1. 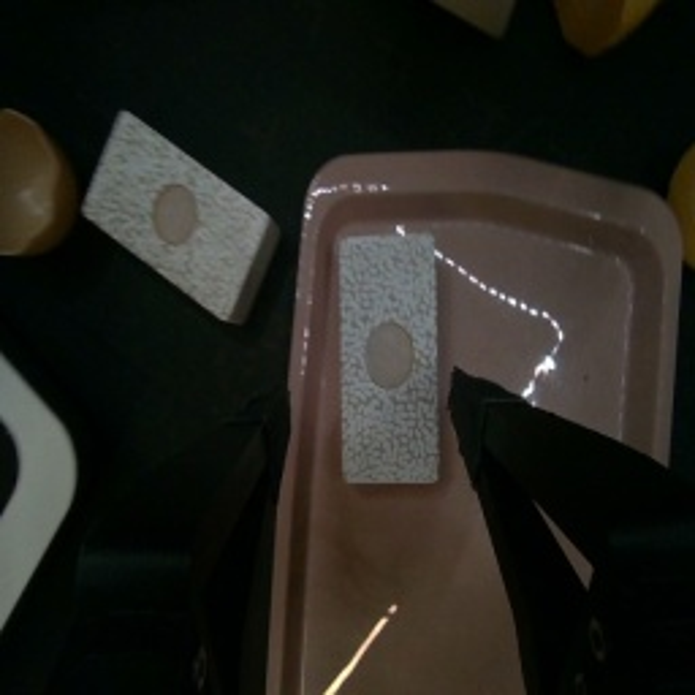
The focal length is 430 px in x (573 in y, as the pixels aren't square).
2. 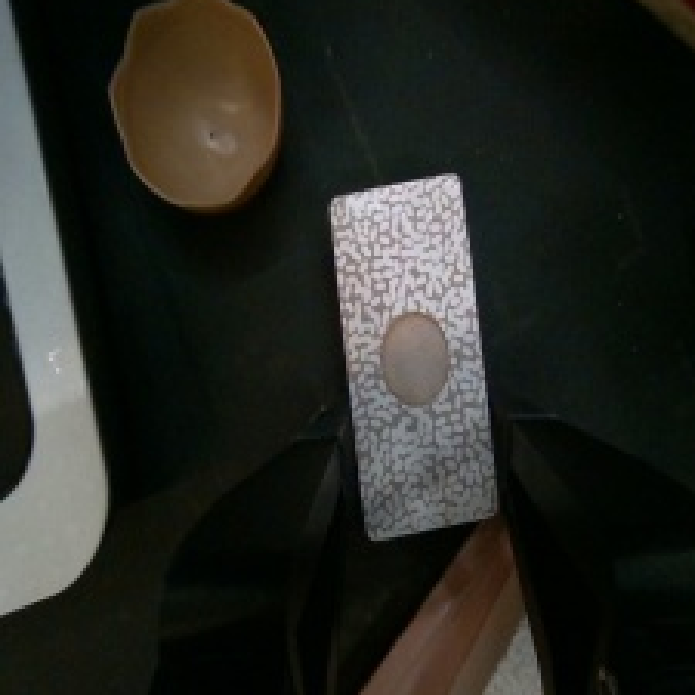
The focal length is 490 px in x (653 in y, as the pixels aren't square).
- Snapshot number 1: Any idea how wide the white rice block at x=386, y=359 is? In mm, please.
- 34 mm
